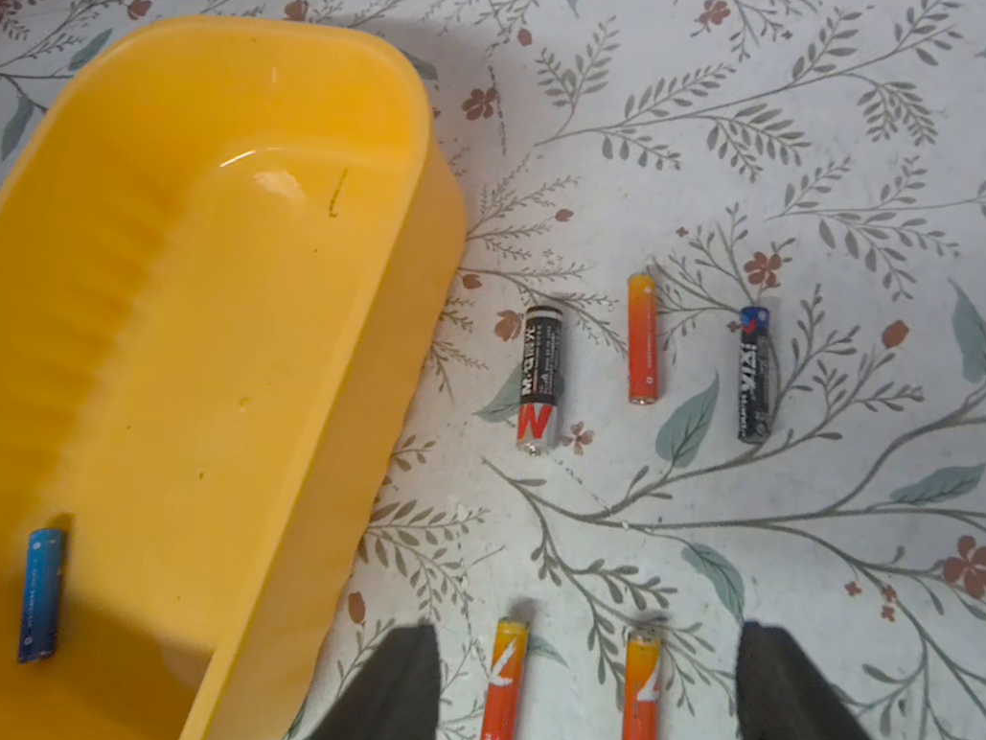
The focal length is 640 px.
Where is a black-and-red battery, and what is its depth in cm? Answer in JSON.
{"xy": [538, 378], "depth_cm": 22.4}
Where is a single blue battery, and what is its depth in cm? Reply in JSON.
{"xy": [41, 592], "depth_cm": 24.0}
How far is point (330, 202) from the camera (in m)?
0.285
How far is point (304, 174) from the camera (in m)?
0.293
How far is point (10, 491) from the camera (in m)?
0.248
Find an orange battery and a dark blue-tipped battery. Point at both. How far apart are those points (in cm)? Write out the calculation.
Orange battery: pixel (640, 338), depth ≈ 22.6 cm
Dark blue-tipped battery: pixel (757, 374), depth ≈ 21.2 cm
Gap across the image ≈ 3.9 cm
Depth gap = 22.6 - 21.2 = 1.4 cm
Total distance = √(gap across the image² + depth gap²) = √(3.9² + 1.4²) = 4.1 cm
